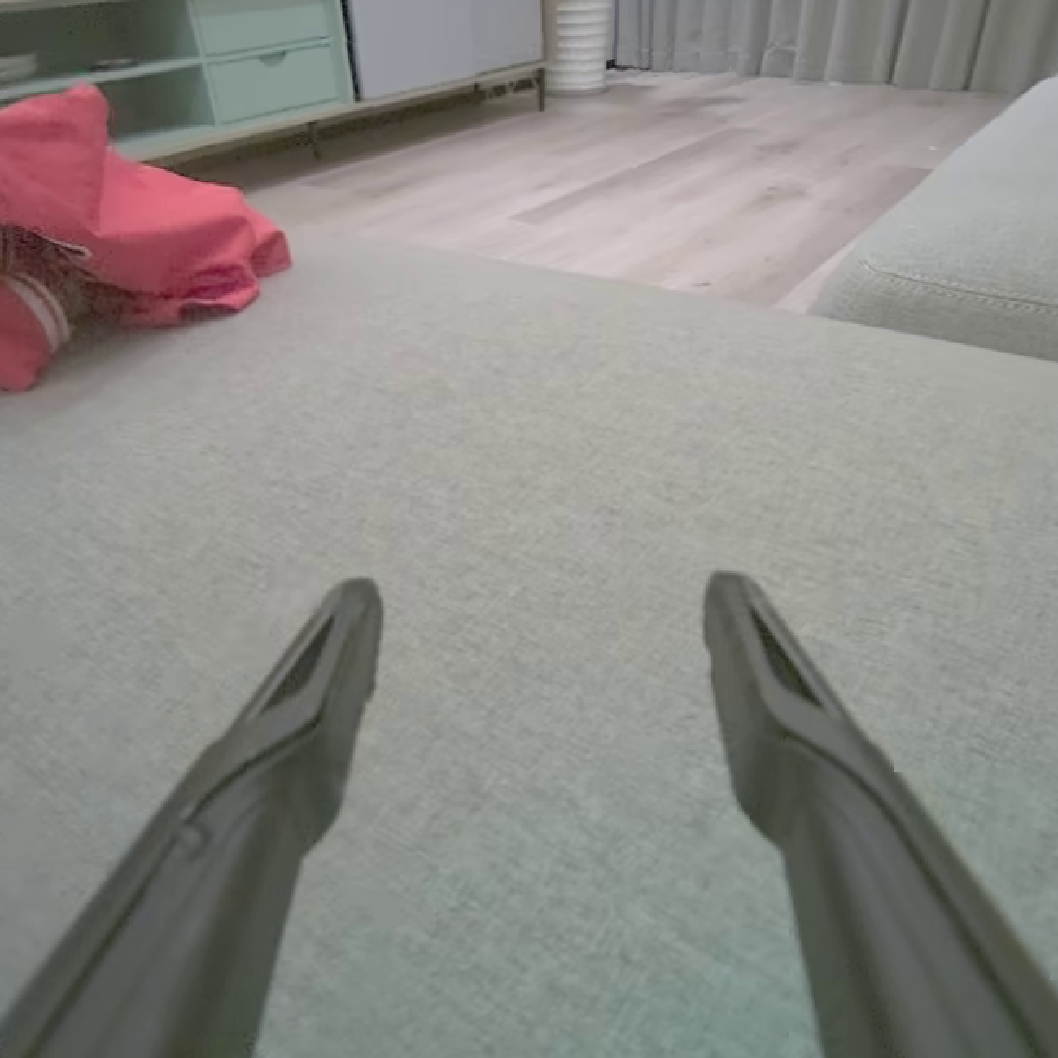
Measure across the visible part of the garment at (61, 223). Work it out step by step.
True size ≈ 10.9 cm
Opposite edges: (16, 102), (96, 317)
Size in the image = √((96 − 16)² + (317 − 102)²) = 229 px
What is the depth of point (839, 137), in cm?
246.2
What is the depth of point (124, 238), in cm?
36.2
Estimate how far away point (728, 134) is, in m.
2.57
